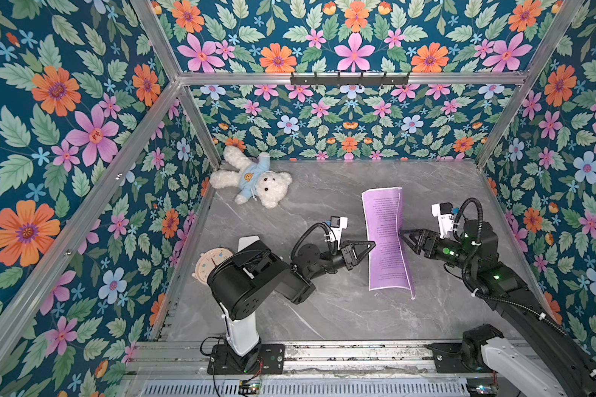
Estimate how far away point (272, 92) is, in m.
1.006
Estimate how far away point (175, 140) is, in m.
0.975
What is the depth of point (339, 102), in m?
1.043
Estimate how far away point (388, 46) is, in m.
0.884
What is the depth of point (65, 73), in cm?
58.1
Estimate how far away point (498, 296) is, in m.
0.538
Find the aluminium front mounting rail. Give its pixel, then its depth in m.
(159, 362), 0.763 m
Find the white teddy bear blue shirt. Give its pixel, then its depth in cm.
(254, 178), 105.1 cm
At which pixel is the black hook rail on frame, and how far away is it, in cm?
(315, 80), 93.0 cm
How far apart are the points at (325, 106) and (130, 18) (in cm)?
62.0
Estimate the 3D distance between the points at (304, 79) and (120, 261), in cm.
75.2
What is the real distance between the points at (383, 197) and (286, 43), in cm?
56.7
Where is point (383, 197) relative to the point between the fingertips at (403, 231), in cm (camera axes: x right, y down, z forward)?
-4.3, -9.2, 6.0
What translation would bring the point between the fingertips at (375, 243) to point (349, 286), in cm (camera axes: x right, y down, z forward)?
-6.8, 15.8, 10.3
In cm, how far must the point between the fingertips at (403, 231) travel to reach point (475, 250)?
21.3
